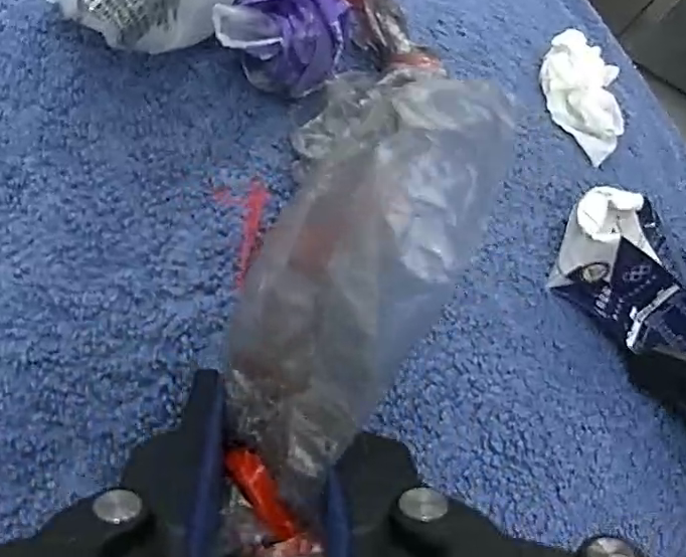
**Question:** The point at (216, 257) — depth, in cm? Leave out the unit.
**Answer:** 14.7

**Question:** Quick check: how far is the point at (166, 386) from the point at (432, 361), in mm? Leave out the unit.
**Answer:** 74

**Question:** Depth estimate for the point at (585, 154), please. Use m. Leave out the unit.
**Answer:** 0.286

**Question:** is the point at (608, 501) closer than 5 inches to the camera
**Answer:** no

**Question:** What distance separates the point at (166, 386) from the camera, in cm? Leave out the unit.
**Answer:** 12.4

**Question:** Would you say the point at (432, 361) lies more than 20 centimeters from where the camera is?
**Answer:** no

